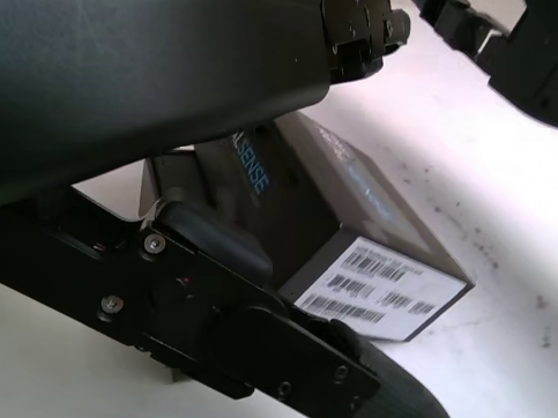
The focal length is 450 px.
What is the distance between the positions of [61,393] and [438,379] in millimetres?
148

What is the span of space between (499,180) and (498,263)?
4.27 inches

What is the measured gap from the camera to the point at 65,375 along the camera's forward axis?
156 millimetres

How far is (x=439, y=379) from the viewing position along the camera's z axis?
19.5cm

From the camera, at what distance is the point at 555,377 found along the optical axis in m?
0.214

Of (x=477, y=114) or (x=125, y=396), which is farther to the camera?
(x=477, y=114)

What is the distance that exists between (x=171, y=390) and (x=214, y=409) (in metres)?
0.016

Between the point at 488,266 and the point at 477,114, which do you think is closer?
the point at 488,266

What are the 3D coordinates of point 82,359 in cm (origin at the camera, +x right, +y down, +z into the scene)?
(-6.9, 5.3, 16.2)

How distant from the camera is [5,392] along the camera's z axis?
0.485 feet

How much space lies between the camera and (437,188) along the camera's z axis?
0.317 m

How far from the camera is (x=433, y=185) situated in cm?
31.9

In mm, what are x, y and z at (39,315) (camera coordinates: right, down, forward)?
(-88, 39, 170)

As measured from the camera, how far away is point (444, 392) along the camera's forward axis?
191 millimetres

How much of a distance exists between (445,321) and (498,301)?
0.043 meters

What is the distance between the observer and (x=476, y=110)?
454 mm

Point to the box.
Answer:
[362, 230]

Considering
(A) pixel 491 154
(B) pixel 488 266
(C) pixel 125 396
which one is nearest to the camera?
(C) pixel 125 396
